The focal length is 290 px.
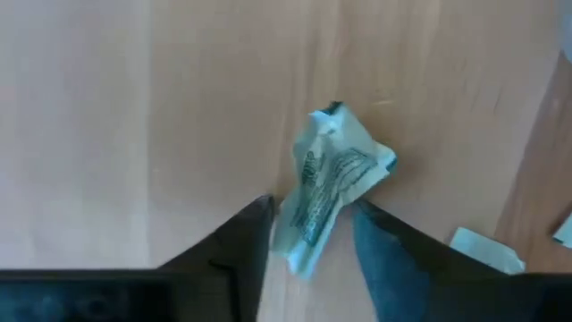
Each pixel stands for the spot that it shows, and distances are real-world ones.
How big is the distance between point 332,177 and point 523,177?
6.2 cm

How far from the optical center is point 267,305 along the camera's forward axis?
0.102 metres

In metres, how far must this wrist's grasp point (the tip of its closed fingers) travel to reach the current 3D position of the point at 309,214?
0.022

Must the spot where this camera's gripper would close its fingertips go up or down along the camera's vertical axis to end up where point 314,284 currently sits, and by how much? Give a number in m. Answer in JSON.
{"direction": "down", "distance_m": 0.022}

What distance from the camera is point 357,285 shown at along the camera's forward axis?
3.92 inches

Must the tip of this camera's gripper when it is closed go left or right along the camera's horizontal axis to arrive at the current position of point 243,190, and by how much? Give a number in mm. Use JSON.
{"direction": "left", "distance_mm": 24}

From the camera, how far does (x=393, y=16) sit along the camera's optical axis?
0.076 m

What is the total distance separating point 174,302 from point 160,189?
0.059m

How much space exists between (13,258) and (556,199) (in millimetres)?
180

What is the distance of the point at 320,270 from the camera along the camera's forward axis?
97 millimetres

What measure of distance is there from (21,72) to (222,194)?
0.212ft

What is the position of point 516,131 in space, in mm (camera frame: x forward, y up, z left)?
(86, 10, -68)

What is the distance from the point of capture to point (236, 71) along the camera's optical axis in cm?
8.0

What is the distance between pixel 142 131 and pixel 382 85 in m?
0.071

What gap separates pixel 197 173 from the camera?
0.292 feet

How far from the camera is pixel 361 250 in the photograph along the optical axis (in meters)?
0.097

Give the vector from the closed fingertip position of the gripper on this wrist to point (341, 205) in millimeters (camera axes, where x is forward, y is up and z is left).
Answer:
(-24, 7, -6)

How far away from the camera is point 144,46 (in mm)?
78

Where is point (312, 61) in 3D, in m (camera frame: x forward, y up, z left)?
(0.079, 0.028, -0.007)

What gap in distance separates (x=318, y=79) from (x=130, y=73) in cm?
5.2

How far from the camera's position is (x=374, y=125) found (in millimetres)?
85

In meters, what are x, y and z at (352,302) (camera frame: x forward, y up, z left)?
(0.102, -0.049, -0.023)
